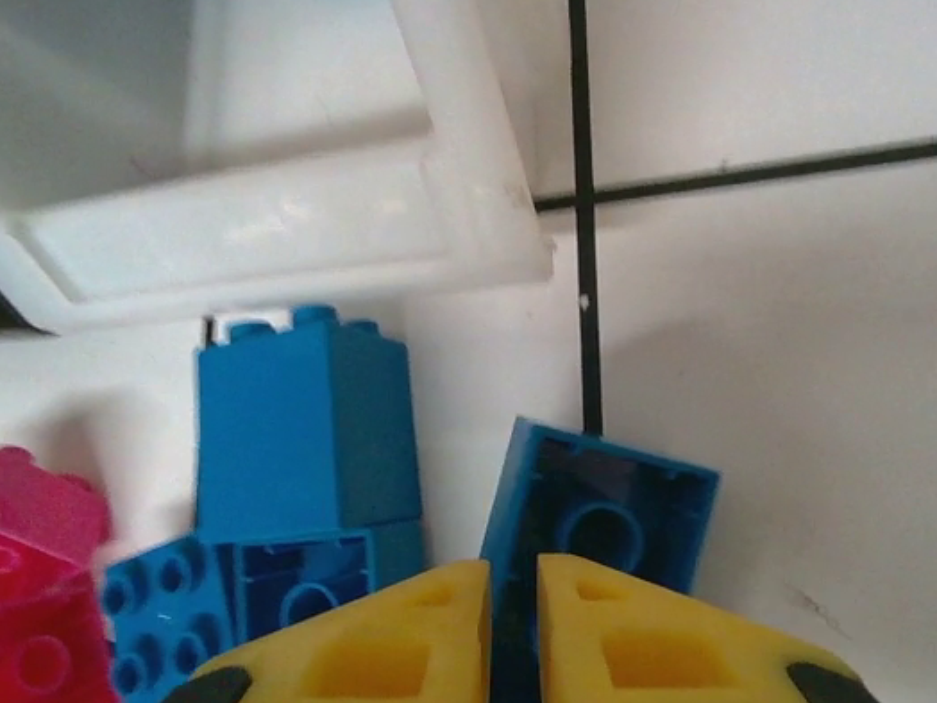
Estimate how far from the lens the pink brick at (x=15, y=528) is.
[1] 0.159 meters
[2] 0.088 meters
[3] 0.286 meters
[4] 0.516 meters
[1]
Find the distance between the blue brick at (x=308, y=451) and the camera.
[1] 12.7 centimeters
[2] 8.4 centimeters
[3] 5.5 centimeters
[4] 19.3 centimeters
[1]
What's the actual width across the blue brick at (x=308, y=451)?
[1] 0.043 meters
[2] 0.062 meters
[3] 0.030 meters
[1]
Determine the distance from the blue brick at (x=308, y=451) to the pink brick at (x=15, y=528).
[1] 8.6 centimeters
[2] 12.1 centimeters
[1]
